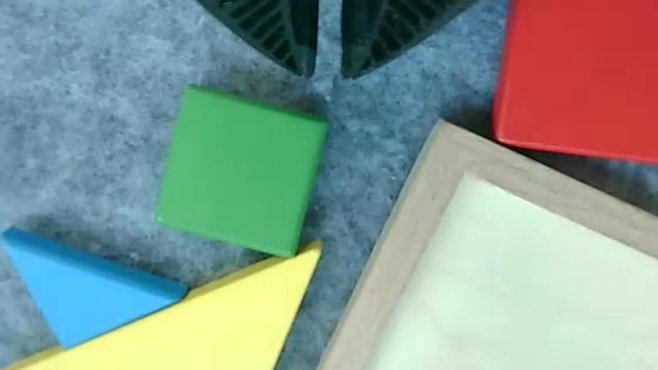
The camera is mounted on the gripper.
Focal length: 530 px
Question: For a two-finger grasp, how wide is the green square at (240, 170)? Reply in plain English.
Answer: About 0.035 meters, judging by the image.

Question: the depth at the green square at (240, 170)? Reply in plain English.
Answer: 0.125 meters or so.

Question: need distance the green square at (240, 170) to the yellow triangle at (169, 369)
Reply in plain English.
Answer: Roughly 0.054 meters.

